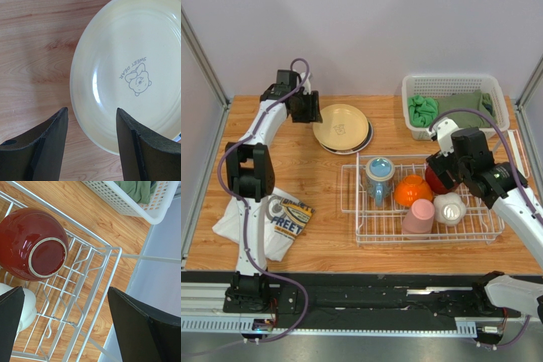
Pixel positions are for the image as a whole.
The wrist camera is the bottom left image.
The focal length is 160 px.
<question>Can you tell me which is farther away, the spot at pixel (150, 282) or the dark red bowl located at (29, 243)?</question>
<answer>The spot at pixel (150, 282)</answer>
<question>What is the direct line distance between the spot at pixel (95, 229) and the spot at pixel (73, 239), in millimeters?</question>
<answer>162 mm</answer>
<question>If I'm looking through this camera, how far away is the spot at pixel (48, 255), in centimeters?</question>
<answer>21.4 cm</answer>
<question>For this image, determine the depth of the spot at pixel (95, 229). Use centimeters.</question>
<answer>42.1 cm</answer>
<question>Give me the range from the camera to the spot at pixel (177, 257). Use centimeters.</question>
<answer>50.9 cm</answer>
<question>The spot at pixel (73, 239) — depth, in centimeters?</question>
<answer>27.3 cm</answer>
